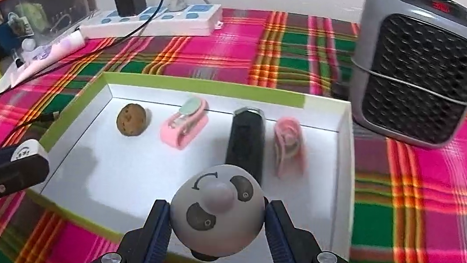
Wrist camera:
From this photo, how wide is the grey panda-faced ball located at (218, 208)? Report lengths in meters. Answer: approximately 0.043 meters
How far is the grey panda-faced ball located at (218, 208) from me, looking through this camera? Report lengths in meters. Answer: approximately 0.111 meters
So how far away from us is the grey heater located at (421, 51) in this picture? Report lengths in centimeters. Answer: approximately 14.6 centimeters
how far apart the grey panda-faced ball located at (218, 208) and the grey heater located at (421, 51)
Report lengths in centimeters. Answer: approximately 17.7 centimeters
